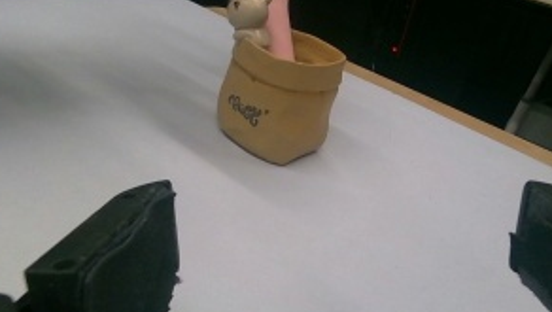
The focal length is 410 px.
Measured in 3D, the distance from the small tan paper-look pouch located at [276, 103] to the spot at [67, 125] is 0.146 m.
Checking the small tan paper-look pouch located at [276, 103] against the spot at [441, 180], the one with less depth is the small tan paper-look pouch located at [276, 103].
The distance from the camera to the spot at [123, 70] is 0.389 m.
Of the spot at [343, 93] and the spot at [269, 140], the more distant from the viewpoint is the spot at [343, 93].
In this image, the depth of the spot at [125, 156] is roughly 0.277 m.
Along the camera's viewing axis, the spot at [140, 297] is 0.078 m out.
